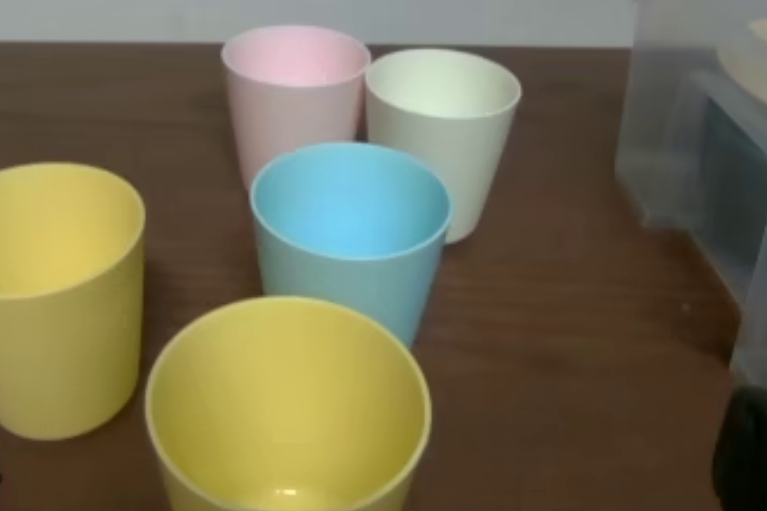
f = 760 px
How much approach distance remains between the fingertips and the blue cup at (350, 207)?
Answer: 0.21 meters
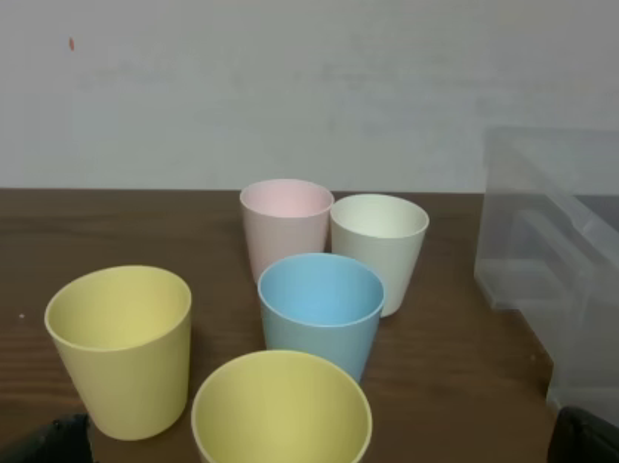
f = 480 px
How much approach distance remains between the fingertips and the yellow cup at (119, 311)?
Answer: 0.18 meters
